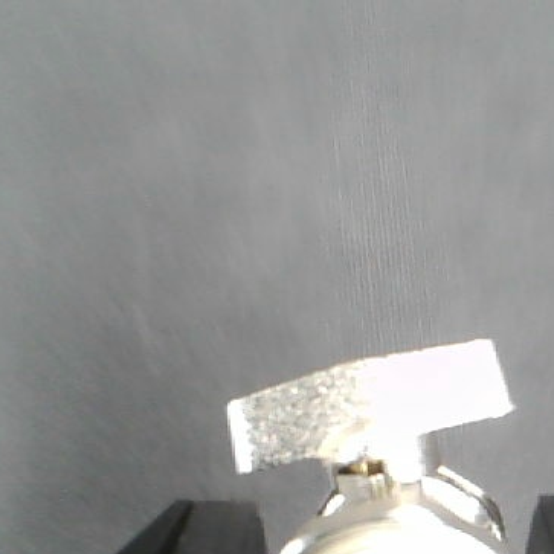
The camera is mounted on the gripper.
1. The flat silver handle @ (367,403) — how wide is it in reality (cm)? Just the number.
1.4
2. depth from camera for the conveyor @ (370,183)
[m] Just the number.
0.342
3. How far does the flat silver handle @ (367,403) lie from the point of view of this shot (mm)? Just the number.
105
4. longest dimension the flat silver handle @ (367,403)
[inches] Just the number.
1.6
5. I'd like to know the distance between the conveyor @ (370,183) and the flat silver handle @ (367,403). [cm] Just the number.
24.9
